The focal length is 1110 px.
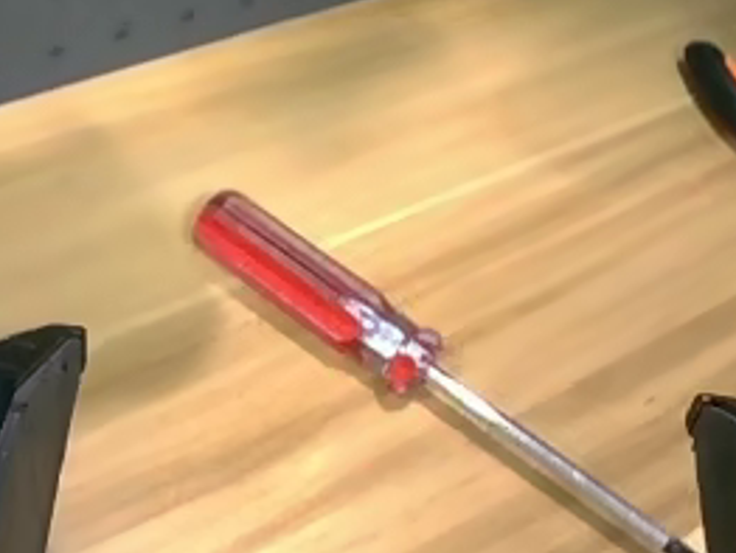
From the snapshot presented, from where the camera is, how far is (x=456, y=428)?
33.0 centimetres

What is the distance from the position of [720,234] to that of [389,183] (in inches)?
4.61

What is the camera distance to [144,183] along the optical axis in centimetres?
37.8

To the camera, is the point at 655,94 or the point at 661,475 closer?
the point at 661,475

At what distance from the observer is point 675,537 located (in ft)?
1.021

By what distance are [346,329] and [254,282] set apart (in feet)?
0.109

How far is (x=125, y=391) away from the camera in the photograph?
1.066 feet

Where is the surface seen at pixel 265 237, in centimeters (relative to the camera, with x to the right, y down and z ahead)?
(-3.2, -1.2, 34.2)

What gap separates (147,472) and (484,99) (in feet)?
0.647

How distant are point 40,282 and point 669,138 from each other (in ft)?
0.766

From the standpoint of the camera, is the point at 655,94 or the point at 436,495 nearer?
the point at 436,495

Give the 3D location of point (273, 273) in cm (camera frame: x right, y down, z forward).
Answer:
(-2.9, 0.0, 33.7)

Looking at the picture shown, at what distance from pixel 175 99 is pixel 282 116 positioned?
39mm

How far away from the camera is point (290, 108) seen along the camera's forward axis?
40.8 cm

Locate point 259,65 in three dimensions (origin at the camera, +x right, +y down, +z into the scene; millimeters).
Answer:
(-42, -78, 420)

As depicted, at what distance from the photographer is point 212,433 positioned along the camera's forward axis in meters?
0.319

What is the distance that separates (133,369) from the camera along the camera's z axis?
1.082ft

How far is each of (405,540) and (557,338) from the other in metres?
0.089

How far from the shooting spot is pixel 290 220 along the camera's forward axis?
374mm

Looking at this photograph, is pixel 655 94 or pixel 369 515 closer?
pixel 369 515

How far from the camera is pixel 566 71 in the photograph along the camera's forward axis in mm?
439
